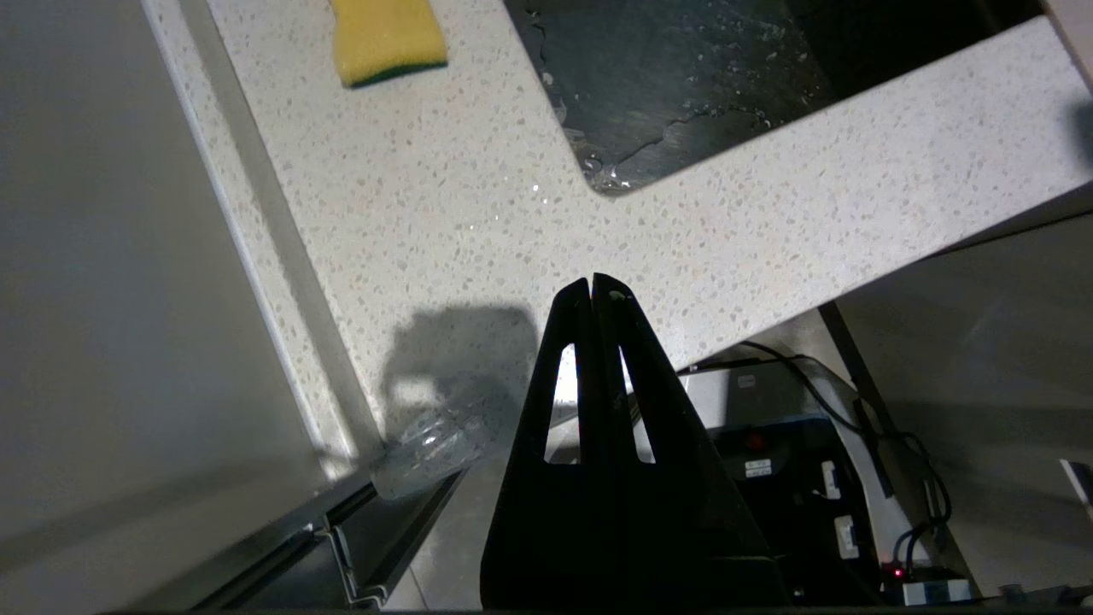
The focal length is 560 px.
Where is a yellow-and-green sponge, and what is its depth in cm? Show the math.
Location: (385, 38)
Opposite edges: (332, 44), (444, 39)
Size in the image = sqrt((444 - 332)^2 + (44 - 39)^2) = 112 px
Physical size: about 6.0 cm
Distance from the camera = focal length * physical size / size in the image = 560 * 6.0 / 112 = 30.0 cm
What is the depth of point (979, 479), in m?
0.93
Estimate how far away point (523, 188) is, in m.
0.31
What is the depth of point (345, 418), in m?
0.26
